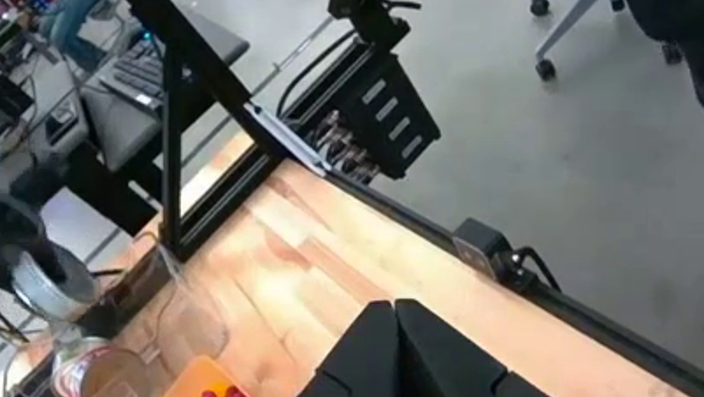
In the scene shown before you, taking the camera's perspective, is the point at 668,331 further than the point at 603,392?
Yes

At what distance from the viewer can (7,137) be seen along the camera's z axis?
1.246 metres

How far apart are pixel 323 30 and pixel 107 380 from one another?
2.610m

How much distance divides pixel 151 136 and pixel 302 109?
14.27 inches

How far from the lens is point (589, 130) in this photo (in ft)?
5.689

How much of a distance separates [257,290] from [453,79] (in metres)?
1.747

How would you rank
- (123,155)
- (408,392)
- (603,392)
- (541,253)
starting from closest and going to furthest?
1. (408,392)
2. (603,392)
3. (123,155)
4. (541,253)

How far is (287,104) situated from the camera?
91.3cm

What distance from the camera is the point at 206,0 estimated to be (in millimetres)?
4348

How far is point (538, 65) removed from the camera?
78.42 inches

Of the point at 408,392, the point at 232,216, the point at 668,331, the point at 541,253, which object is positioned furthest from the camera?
the point at 541,253

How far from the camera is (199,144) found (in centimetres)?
111.0

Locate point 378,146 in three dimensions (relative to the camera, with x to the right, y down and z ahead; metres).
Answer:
(0.043, -0.084, 0.938)

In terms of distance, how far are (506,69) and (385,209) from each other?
1631 mm

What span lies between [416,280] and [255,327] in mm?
208

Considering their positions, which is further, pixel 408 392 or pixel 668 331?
pixel 668 331

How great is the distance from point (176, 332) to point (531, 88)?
1.625m

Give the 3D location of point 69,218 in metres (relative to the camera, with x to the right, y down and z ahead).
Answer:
(-1.633, 0.117, 3.244)

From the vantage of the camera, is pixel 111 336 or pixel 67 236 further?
pixel 67 236

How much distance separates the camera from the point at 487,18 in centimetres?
241.8

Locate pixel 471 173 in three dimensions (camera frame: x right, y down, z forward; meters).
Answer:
(0.390, -0.082, 1.875)

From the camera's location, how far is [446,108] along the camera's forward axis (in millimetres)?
2168

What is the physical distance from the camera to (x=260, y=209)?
81.2cm
